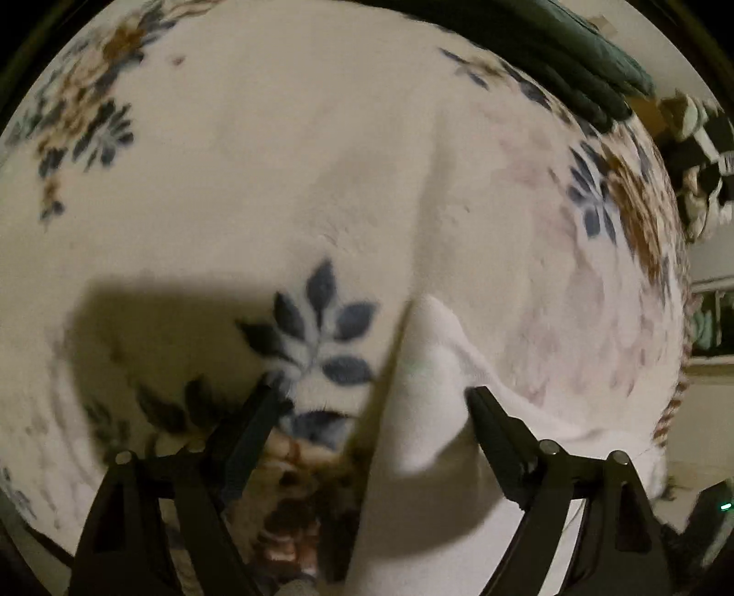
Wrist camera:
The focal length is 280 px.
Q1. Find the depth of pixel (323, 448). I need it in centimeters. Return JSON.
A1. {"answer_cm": 10.3}

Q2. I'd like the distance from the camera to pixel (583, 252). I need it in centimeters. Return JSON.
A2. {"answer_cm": 12.4}

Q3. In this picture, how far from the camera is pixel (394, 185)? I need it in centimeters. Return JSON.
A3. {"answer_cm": 9.9}

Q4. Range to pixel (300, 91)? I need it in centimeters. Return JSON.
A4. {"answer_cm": 9.0}

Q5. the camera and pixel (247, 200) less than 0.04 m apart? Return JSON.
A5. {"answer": false}

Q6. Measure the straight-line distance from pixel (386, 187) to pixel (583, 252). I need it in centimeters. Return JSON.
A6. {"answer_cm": 11.8}

